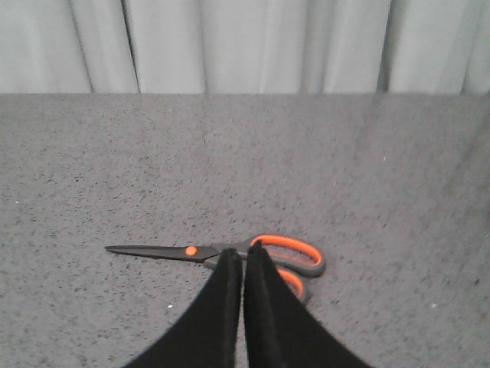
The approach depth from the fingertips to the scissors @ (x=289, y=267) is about 18.5 cm.
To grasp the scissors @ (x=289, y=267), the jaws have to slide right.
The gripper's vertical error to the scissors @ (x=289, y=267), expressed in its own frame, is 12.7 cm down.
